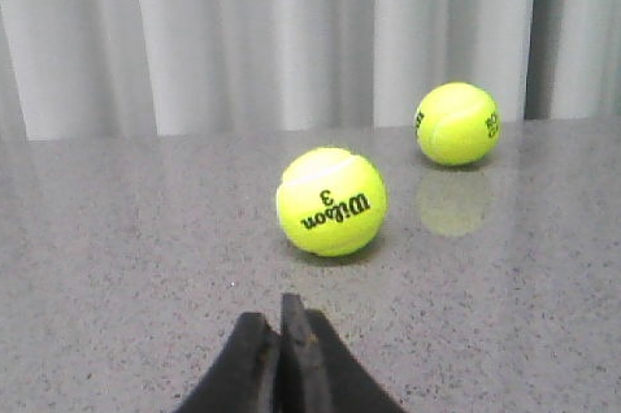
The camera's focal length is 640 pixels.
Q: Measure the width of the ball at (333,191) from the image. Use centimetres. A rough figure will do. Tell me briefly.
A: In reality, the ball at (333,191) is 7 cm wide.
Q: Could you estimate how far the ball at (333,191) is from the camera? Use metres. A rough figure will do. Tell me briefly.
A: The distance between the lens and the ball at (333,191) is 0.38 m.
